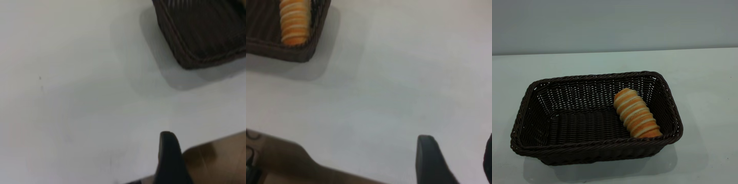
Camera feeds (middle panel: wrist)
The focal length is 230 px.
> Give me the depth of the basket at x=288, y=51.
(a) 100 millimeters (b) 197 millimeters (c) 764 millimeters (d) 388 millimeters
d
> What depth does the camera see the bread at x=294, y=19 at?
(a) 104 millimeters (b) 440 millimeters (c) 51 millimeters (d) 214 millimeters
b
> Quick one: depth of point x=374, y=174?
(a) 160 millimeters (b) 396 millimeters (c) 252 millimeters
b
